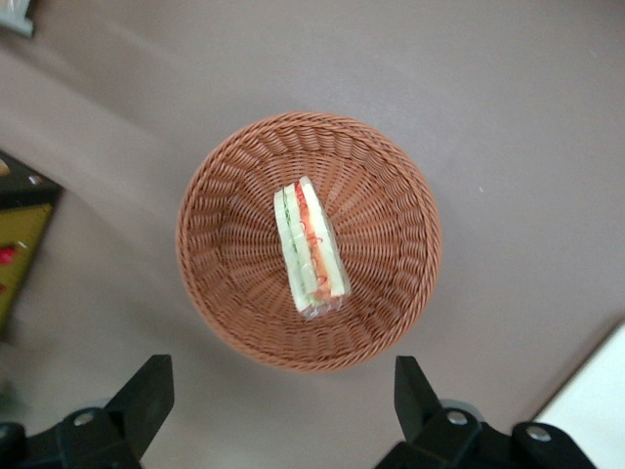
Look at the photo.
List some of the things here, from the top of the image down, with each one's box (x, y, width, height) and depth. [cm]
1. brown wicker basket: [177, 112, 263, 259], 44.1 cm
2. yellow and black box: [0, 150, 62, 184], 42.3 cm
3. wrapped sandwich: [274, 177, 77, 142], 35.4 cm
4. white board: [535, 322, 90, 147], 48.7 cm

